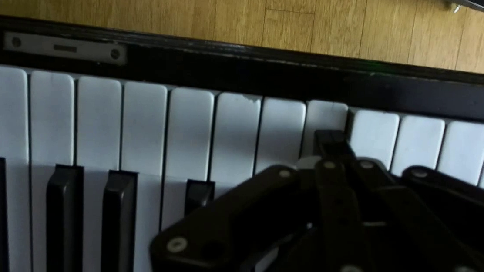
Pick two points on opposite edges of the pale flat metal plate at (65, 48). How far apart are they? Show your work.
True span ≈ 6.8 cm
Edge pixels: (4, 40), (126, 55)
Span in the image = √((126 - 4)² + (55 - 40)²) = 123 px
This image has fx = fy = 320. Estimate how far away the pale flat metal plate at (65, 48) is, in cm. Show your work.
Distance = focal length × true span / span in the image = 320 × 6.8 / 123 = 17.7 cm
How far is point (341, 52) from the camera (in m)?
0.885
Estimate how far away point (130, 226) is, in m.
0.172
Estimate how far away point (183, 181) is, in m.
0.170
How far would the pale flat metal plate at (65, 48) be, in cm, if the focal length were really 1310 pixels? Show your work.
Distance = focal length × true span / span in the image = 1310 × 6.8 / 123 = 72.4 cm
